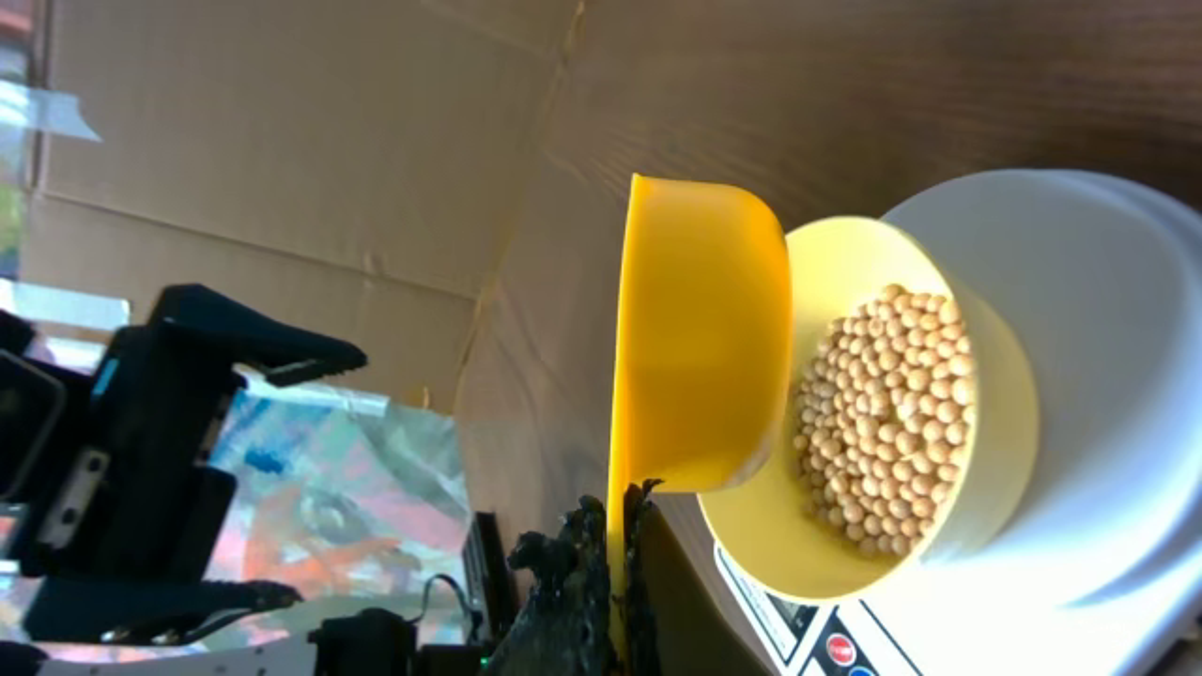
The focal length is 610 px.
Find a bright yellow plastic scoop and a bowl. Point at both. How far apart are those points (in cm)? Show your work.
Bright yellow plastic scoop: pixel (703, 297), depth ~ 10.2 cm
Bowl: pixel (853, 256), depth ~ 20.5 cm
Offset in the image plane ~ 7.2 cm
Depth offset = 20.5 - 10.2 = 10.3 cm
Total distance = sqrt(offset in the image plane**2 + depth offset**2) = sqrt(7.2**2 + 10.3**2) = 12.6 cm
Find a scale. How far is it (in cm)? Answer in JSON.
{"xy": [1071, 245], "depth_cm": 17.1}
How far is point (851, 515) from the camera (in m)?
0.205
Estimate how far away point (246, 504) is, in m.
1.018
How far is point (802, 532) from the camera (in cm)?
21.7
